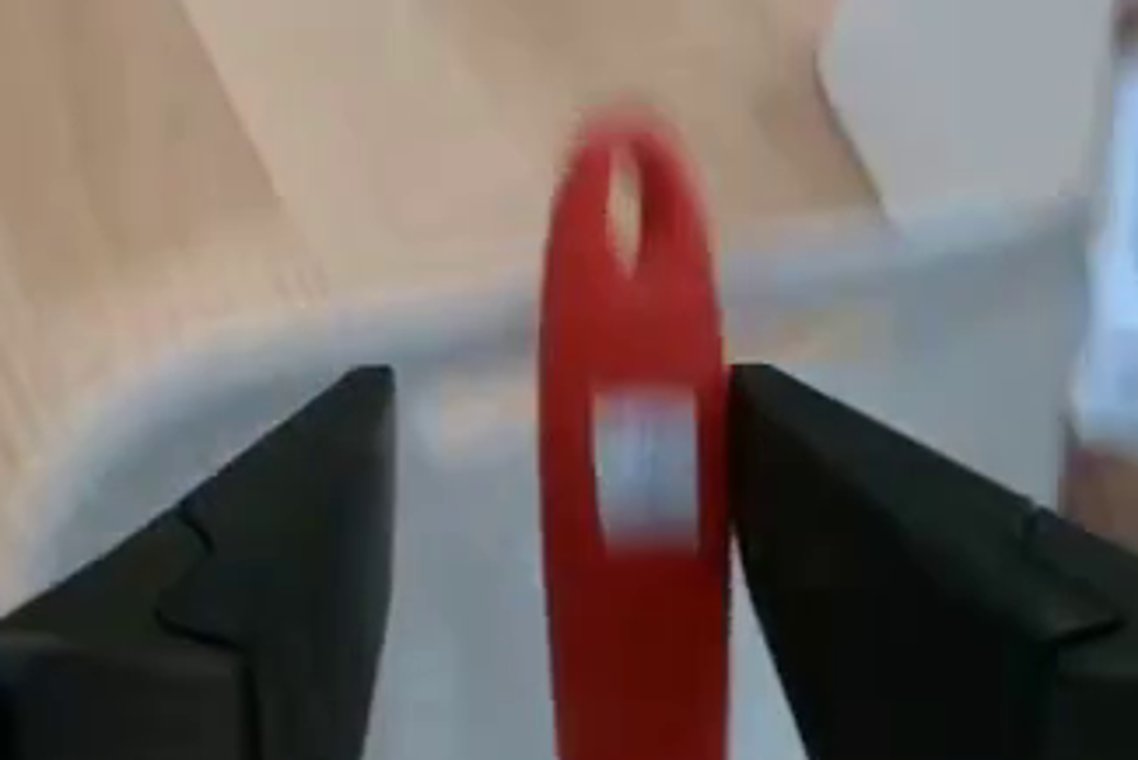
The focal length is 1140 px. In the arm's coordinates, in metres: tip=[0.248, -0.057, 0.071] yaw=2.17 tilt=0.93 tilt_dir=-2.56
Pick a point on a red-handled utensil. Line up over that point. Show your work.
Red-handled utensil: pixel (632, 313)
Where the gripper would land: (556, 409)
Offset right in the image ≈ 0.004 m
Offset up in the image ≈ -0.001 m
Image right, in the arm's axes = (cos(yaw), sin(yaw)) = (cos(2.17), sin(2.17)) = (-0.564, 0.826)
Image up, in the arm's axes = (-sin(yaw), cos(yaw)) = (-0.826, -0.564)
Move = offset right × image right + offset up × image up = 0.004 × (-0.564, 0.826) + (-0.001) × (-0.826, -0.564) = (-0.001, 0.004) m
New position = tip + move = (0.248, -0.057) + (-0.001, 0.004) = (0.247, -0.053) m
Length of the move = √((-0.001)² + 0.004²) = 0.004 m
Lined up before moving (within 0.02 m)? 0.004 < 0.02, so yes
